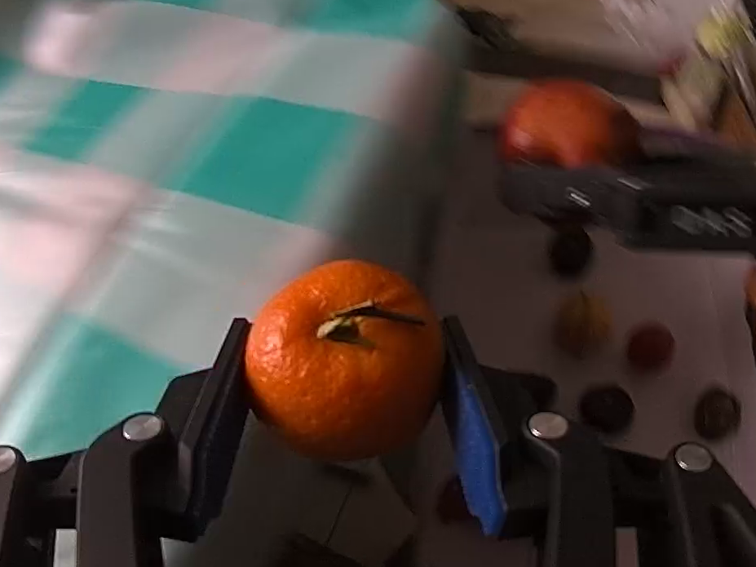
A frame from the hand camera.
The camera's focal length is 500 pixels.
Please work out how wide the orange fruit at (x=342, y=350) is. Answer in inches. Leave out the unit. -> 1.6
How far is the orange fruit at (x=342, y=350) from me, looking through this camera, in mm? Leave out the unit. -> 93
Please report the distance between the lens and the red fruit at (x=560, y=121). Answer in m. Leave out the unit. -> 0.172
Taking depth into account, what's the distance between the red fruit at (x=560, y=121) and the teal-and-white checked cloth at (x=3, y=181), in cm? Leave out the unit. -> 24.2
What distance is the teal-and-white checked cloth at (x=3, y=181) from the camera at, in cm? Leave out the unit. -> 19.6
